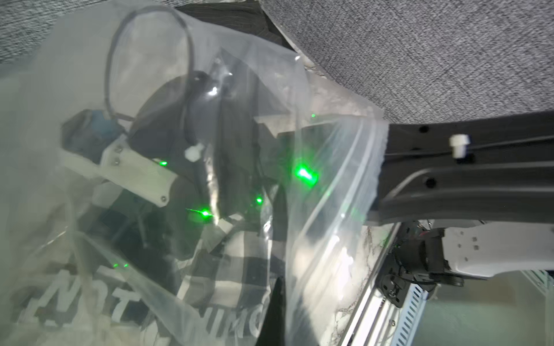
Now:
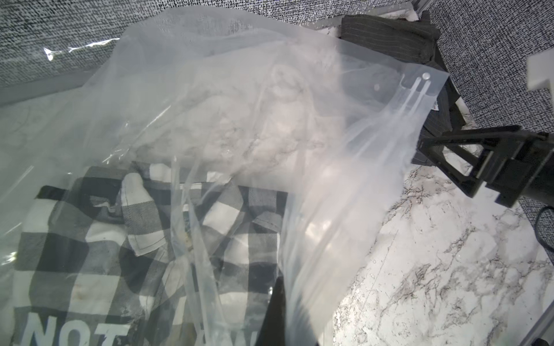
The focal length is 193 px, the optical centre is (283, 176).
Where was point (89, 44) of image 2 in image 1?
out of view
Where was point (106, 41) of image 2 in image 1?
out of view
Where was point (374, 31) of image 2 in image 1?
[205, 13]
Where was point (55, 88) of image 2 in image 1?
out of view
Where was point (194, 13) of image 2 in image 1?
out of view
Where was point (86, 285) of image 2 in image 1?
out of view
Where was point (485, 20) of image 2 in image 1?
out of view
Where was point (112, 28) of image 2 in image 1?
out of view
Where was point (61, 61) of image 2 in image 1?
out of view
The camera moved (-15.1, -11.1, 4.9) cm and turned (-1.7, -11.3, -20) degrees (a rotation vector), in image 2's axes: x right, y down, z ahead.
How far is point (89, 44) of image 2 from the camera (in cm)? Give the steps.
Match in image 1: out of view, so can't triangulate
Estimated depth ≈ 28.4 cm
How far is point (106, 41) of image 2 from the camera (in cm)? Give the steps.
Match in image 1: out of view, so can't triangulate
Estimated depth ≈ 29.1 cm
